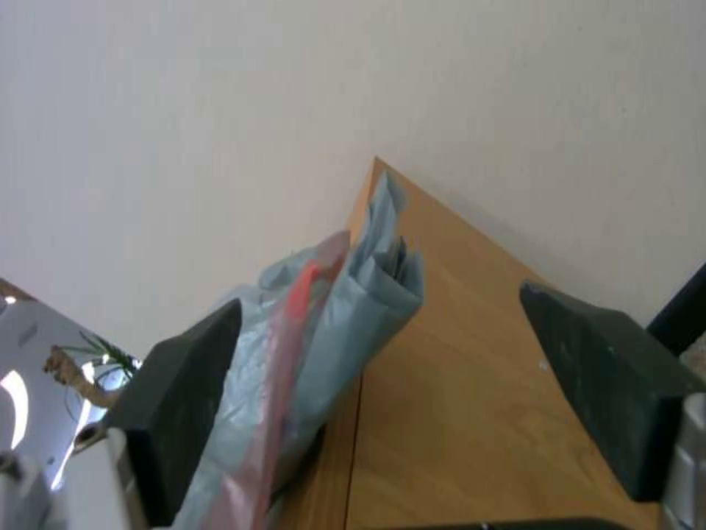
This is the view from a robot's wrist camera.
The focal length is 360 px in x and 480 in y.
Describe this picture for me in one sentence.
A tilted view from a gripper shows its two dark fingers on either side of a wooden surface, with a crumpled grey plastic bag with a reddish-pink strip at its edge and a pale wall behind.
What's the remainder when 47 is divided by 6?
The remainder is 5.
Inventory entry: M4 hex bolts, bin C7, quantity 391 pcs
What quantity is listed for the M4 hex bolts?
The entry lists 391 pcs.
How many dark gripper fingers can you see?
There are two dark gripper fingers in view.
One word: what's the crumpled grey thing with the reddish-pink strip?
Bag
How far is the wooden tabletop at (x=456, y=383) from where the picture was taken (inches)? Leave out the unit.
8.4
